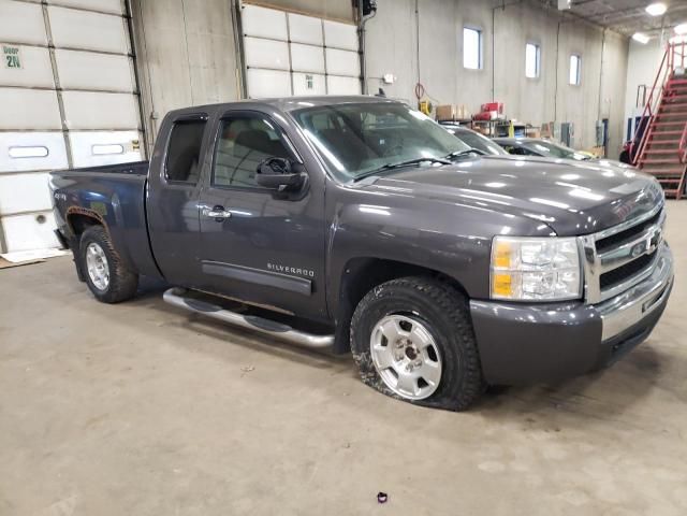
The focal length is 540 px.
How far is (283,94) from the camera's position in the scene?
11.2m

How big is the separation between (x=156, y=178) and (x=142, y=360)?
1332mm

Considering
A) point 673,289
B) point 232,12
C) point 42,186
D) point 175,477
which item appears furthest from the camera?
point 232,12

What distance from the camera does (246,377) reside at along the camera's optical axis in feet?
11.3

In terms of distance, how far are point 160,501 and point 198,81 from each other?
358 inches

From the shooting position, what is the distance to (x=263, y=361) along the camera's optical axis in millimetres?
3662

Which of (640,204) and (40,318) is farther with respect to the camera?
(40,318)

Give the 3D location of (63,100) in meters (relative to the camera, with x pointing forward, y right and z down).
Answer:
(8.56, -4.42, -2.49)

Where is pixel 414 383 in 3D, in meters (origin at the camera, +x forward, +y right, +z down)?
(2.92, 0.38, 0.67)

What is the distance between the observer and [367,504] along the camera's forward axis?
86.7 inches

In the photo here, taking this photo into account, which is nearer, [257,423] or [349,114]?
[257,423]

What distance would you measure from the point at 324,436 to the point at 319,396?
17.5 inches

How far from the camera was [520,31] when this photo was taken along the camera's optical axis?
1809cm

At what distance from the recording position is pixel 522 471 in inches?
92.8

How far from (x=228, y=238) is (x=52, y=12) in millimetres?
7036

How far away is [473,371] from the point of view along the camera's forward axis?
2.66 meters

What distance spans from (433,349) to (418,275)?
1.29 ft

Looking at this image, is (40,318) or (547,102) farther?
(547,102)

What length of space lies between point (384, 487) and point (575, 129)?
23.8 meters

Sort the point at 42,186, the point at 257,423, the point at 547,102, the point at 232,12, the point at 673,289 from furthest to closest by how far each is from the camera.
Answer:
1. the point at 547,102
2. the point at 232,12
3. the point at 42,186
4. the point at 673,289
5. the point at 257,423

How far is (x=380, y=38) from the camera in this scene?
13203 mm

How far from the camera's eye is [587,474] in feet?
7.57

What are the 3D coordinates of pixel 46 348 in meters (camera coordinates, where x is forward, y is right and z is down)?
(4.14, -2.27, 0.69)
